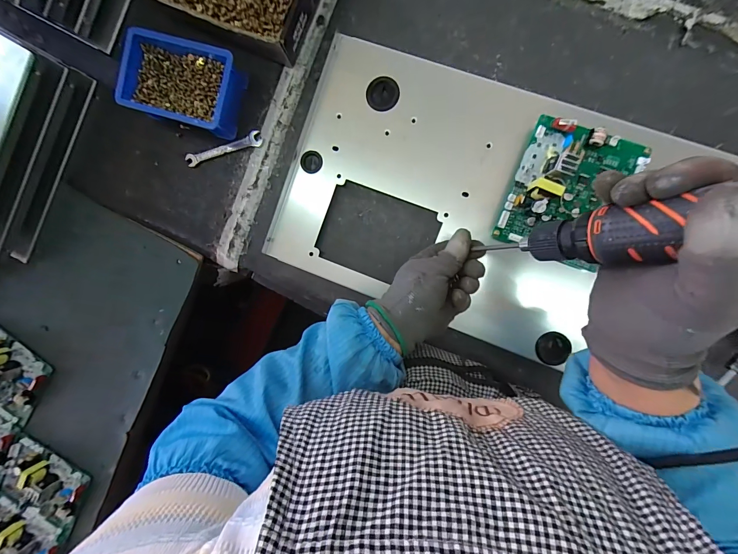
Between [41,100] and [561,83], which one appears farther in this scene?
[41,100]

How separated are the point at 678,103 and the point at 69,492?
1.08 m

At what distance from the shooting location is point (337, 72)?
1.440 feet

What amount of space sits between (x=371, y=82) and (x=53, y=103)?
1.556 feet

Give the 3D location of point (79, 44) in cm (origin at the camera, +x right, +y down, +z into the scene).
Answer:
(-42.7, -34.2, 49.3)

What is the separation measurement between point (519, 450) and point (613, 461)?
65 millimetres

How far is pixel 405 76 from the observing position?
0.43 m

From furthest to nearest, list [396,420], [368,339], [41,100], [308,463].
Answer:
[41,100] → [368,339] → [396,420] → [308,463]

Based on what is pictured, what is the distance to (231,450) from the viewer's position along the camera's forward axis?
0.851ft

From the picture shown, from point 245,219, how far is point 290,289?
12.1 centimetres

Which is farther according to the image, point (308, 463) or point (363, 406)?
point (363, 406)

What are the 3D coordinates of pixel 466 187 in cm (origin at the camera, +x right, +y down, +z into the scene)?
(12.6, -11.5, 43.0)

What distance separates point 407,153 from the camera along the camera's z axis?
1.450 ft

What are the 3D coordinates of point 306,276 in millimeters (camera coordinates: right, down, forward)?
(-89, 0, 474)

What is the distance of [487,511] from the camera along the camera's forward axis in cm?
16.3

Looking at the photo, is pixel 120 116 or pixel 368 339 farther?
pixel 120 116

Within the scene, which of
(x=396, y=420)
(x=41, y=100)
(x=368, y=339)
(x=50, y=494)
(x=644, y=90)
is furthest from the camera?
(x=50, y=494)

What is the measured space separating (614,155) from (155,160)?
619mm

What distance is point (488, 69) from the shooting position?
435 millimetres

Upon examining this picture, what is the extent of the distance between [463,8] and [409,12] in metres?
0.07

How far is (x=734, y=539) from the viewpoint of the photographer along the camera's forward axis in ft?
0.74

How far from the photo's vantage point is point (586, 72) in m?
0.42

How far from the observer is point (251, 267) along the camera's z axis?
490 mm
